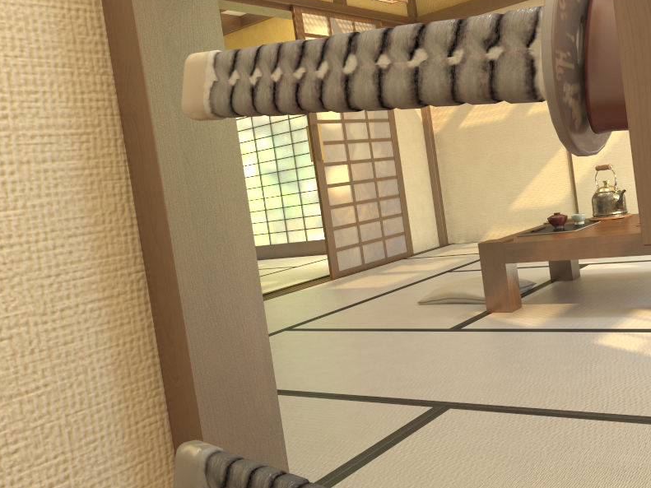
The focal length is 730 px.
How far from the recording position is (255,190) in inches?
367

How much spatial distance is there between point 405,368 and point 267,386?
158 cm

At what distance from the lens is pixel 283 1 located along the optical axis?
19.3ft

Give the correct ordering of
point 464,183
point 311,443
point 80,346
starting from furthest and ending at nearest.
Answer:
point 464,183 → point 311,443 → point 80,346

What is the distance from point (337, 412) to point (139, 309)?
4.26 feet

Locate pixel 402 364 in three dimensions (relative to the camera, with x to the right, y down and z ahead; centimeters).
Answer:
(30, 47, 285)

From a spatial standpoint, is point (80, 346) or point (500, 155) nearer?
point (80, 346)

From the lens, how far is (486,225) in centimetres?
749

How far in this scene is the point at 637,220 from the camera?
3.71 metres

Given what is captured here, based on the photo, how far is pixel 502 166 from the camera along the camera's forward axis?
7.31 meters

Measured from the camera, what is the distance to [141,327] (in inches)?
46.0

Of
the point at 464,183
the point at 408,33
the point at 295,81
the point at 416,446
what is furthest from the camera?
the point at 464,183

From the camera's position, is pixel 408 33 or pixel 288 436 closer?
pixel 408 33

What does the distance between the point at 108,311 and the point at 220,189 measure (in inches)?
10.9

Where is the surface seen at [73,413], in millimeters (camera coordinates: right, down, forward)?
(-371, 250, 1061)

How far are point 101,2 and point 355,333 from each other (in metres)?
2.63

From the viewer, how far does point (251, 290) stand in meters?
1.27

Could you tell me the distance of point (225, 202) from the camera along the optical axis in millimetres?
1235

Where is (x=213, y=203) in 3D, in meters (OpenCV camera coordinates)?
(-0.19, -0.07, 1.21)

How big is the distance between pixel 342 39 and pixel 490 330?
301cm

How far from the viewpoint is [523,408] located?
2.14 m

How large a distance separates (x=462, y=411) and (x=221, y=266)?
4.02ft

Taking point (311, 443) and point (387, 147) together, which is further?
point (387, 147)
